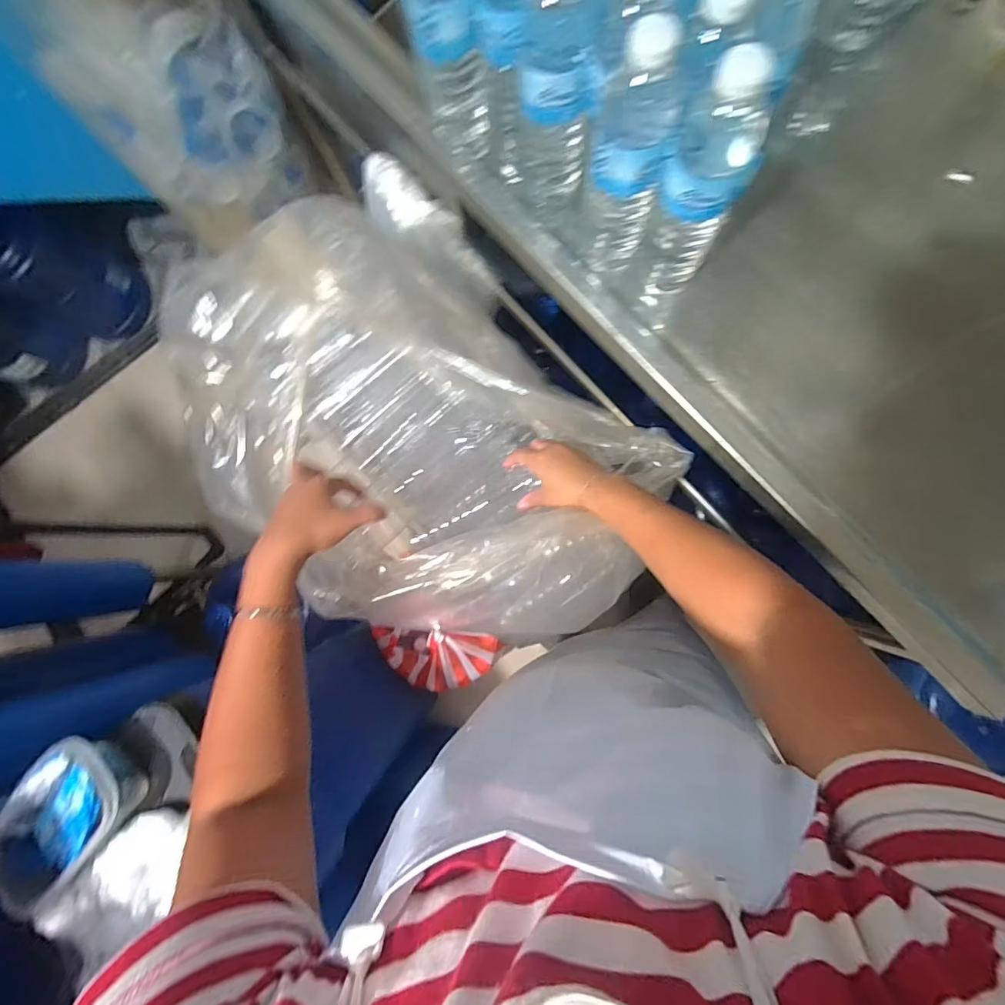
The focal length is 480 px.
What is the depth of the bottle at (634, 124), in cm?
41.6
